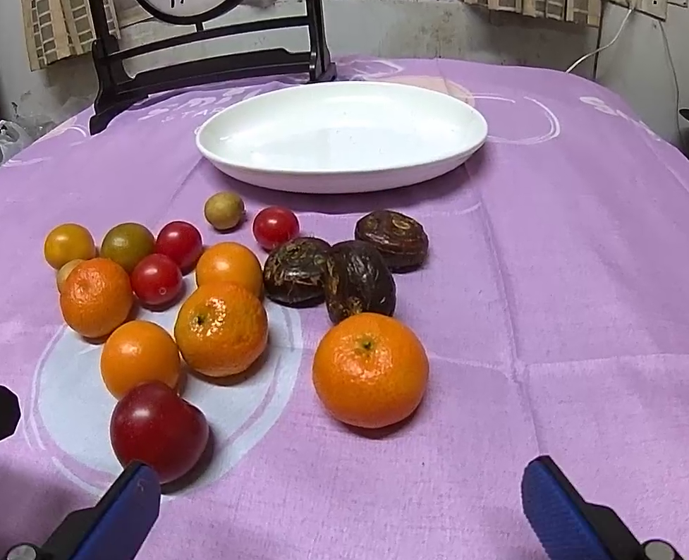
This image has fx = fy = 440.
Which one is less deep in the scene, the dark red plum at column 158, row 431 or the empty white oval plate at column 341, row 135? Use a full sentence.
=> Between the dark red plum at column 158, row 431 and the empty white oval plate at column 341, row 135, the one more in the foreground is the dark red plum.
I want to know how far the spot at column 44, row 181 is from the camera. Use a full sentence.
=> Seen from the camera, the spot at column 44, row 181 lies at a depth of 41.2 cm.
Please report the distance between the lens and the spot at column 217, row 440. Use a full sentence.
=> Seen from the camera, the spot at column 217, row 440 lies at a depth of 16.7 cm.
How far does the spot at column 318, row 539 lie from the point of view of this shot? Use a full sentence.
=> The spot at column 318, row 539 sits 13.2 cm from the camera.
